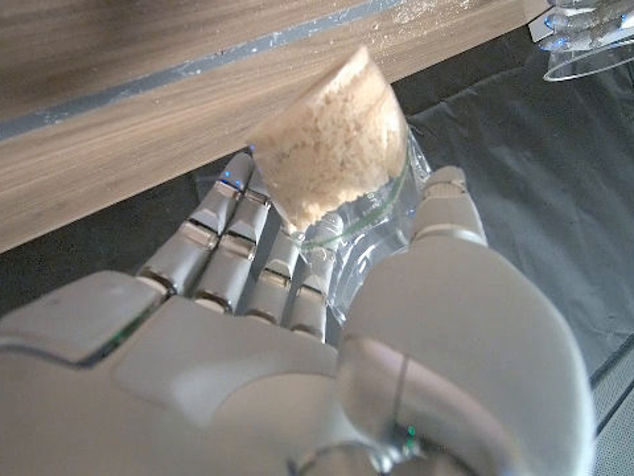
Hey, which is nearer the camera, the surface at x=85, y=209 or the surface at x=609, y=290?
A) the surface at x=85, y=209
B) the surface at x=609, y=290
A) the surface at x=85, y=209
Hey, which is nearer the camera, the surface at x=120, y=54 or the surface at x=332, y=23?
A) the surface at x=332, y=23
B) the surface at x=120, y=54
B) the surface at x=120, y=54
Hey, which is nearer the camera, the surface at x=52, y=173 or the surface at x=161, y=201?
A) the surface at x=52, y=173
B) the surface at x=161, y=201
A) the surface at x=52, y=173
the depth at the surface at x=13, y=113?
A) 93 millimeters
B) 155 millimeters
B) 155 millimeters
